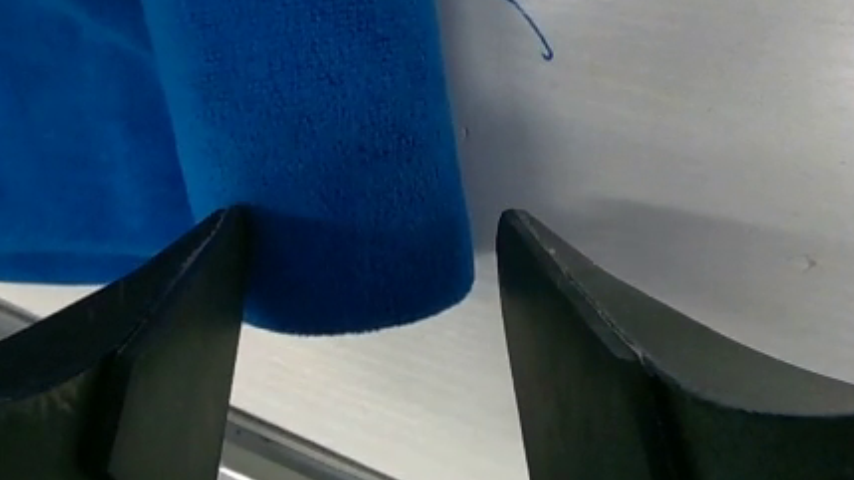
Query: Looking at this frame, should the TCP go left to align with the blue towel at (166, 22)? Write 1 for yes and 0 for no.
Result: 1
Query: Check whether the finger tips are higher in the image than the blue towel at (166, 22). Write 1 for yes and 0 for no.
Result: 0
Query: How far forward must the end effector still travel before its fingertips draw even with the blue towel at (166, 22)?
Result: About 1.3in
